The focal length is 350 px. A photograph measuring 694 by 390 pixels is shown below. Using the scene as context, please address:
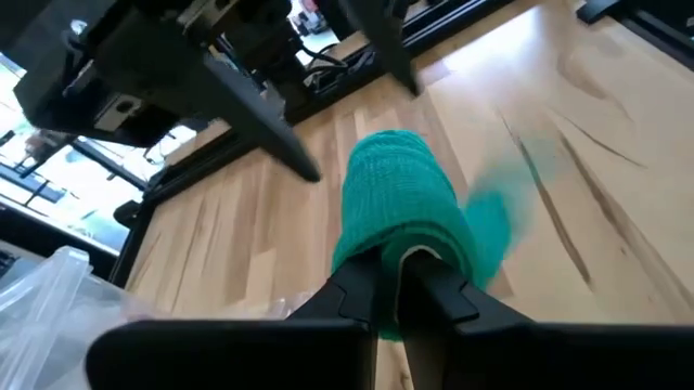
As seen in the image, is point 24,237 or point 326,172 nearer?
point 326,172

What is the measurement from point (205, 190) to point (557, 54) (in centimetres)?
53.8

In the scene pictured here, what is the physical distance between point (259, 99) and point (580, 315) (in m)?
0.23

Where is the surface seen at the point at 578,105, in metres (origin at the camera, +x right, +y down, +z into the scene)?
(0.200, -0.082, 0.304)

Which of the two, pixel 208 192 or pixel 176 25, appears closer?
pixel 176 25

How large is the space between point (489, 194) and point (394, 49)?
0.711ft

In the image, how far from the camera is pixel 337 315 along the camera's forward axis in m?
0.06

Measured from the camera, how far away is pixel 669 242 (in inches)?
8.46

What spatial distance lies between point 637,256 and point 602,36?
233 millimetres

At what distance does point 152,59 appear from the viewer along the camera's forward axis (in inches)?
4.84

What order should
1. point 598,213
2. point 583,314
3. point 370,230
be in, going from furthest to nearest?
point 598,213 → point 583,314 → point 370,230

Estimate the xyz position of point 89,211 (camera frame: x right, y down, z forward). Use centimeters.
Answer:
(-260.1, 13.1, 346.1)

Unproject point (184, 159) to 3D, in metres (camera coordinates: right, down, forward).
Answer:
(-0.321, -0.076, 0.679)

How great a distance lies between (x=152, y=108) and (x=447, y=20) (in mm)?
427

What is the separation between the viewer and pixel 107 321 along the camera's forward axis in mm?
334

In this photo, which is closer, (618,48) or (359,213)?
(359,213)

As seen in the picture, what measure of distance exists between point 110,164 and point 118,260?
2.60 meters

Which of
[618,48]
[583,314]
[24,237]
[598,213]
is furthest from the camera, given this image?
[24,237]

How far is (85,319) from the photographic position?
0.31m

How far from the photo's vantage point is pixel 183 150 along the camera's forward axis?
0.75 meters

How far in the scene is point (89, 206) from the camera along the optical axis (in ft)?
11.38

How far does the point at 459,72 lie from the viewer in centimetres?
41.9

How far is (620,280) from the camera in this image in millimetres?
217
